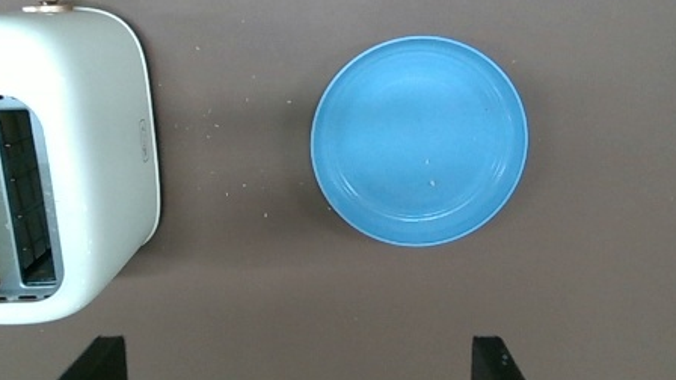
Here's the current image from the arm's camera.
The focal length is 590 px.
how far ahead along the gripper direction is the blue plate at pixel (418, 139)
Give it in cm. Estimated 39.0 centimeters.
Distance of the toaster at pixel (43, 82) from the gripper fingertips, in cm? The toaster at pixel (43, 82) is 30.5 centimeters away.
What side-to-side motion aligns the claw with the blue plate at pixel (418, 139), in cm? 8.5 centimeters right, more or less.
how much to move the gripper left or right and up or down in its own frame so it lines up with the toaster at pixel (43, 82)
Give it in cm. Go 18.7 centimeters left and 7.2 centimeters up.
